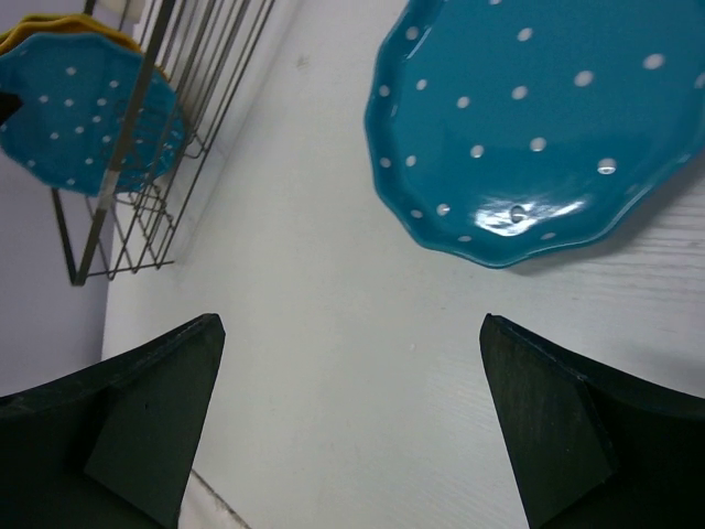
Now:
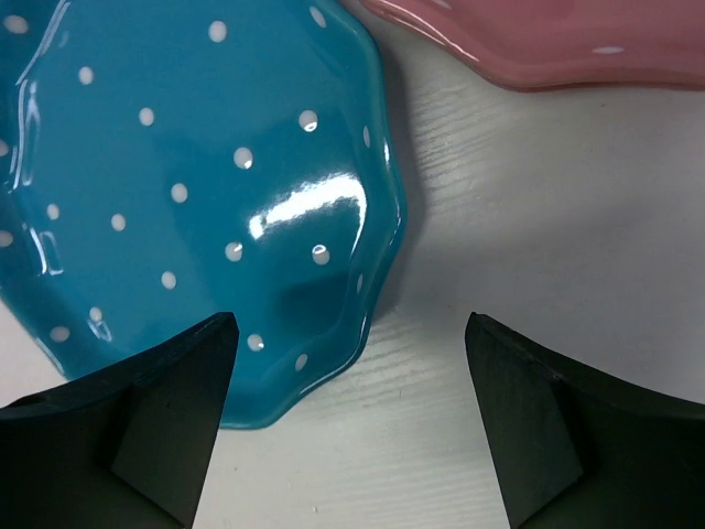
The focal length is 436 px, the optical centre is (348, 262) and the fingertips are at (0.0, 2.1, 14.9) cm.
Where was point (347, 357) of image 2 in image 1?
[584, 239]
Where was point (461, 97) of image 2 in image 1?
out of view
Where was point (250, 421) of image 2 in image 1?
[486, 260]
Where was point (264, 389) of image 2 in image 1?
[505, 243]
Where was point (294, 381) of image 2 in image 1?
[532, 243]
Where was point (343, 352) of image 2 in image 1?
[583, 234]
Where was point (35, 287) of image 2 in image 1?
[385, 125]
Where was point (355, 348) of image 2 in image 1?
[594, 235]
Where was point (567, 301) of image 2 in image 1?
out of view
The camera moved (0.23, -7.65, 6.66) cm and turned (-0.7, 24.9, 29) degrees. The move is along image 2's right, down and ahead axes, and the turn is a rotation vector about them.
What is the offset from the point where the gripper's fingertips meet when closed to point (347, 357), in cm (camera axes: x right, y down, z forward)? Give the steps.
Match in image 1: (584, 239)
Lens distortion: small
Corrected for the turn = (584, 239) rotated by (0.7, -24.9, -29) degrees = (346, 181)
Parallax in y = 181 - 357 = -176 px
Pixels from centre = 181 - 262 = -81 px
Depth = (focal length * move down - pixels from centre * move ahead) / parallax = (436 * (-7.65) - (-81) * 6.66) / (-176) = (-3335.4 - (-539.46)) / (-176) = -2795.94 / (-176) = 15.9 cm
Right of the camera = (x - centre x) * depth / focal length = (347 - 348) * 15.9 / 436 = 0.0 cm
Down from the camera = (y - centre y) * depth / focal length = (357 - 262) * 15.9 / 436 = 3.5 cm
From the fingertips = (right, down, depth) - fingertips = (0.0, 3.5, 15.9) - (0.0, 2.1, 14.9) = (0.0, 1.4, 1.0) cm
Between the fingers? maybe
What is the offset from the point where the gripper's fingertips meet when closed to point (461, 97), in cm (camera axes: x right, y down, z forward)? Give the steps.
Match in image 1: out of view, so can't triangulate
Estimated depth ~ 14.3 cm
Right of the camera = (x - centre x) * depth / focal length = (461 - 348) * 14.3 / 436 = 3.7 cm
Down from the camera = (y - centre y) * depth / focal length = (97 - 262) * 14.3 / 436 = -5.4 cm
From the fingertips = (right, down, depth) - fingertips = (3.7, -5.4, 14.3) - (0.0, 2.1, 14.9) = (3.7, -7.5, -0.6) cm
Between the fingers? no
